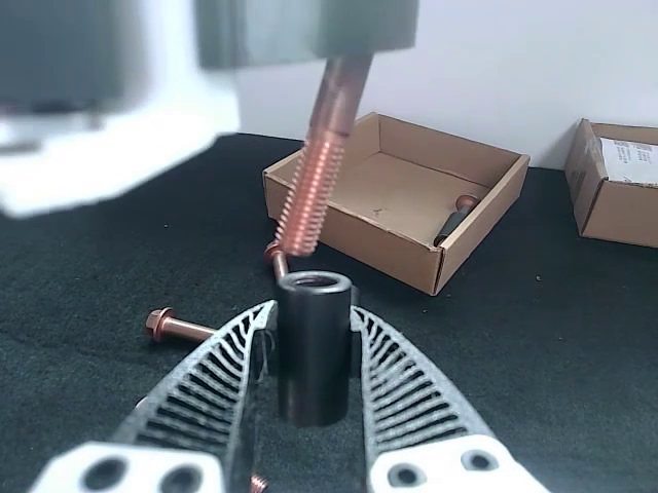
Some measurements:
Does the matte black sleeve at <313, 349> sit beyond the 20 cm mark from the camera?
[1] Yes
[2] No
2
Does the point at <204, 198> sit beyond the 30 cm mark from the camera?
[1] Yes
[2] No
1
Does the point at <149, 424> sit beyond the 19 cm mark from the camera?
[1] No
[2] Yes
1
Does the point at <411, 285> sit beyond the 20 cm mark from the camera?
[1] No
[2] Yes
2
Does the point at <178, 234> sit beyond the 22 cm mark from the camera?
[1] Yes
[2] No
1
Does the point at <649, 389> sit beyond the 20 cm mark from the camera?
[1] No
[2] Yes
2
